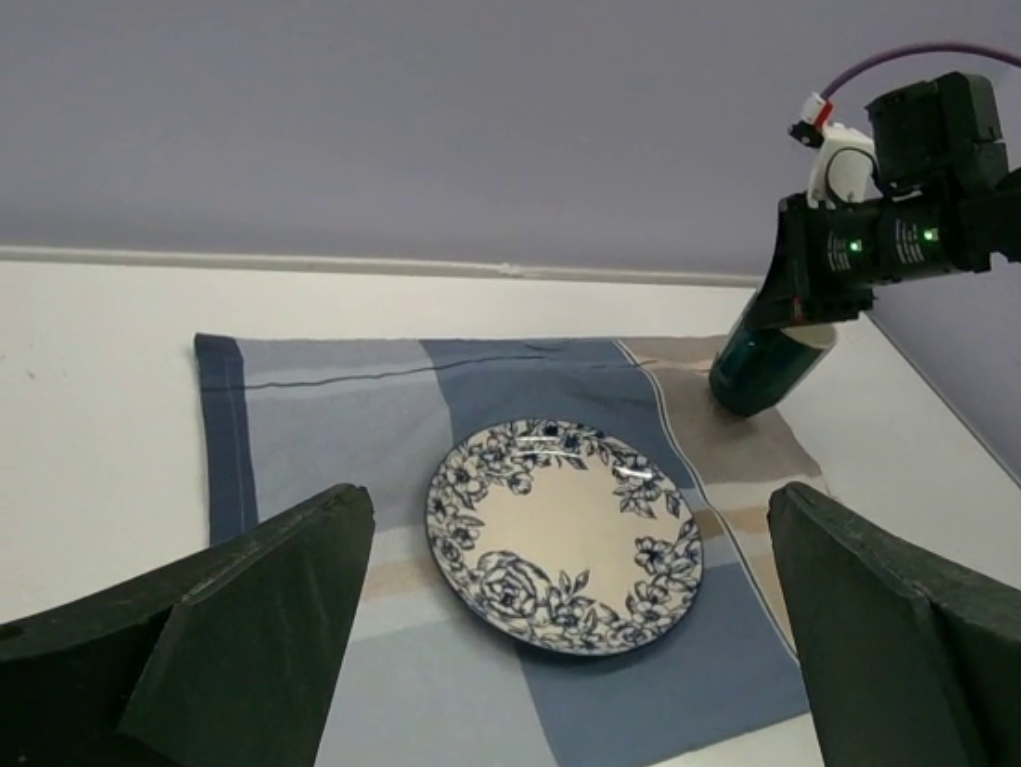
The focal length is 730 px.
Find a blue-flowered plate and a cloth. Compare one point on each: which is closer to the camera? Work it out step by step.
Blue-flowered plate: pixel (563, 537), depth ≈ 55.3 cm
Cloth: pixel (459, 727), depth ≈ 43.4 cm
Depths: 43.4 < 55.3
Closer to the camera: cloth
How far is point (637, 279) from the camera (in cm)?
86.9
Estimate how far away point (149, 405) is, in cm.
52.7
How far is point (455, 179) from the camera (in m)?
0.715
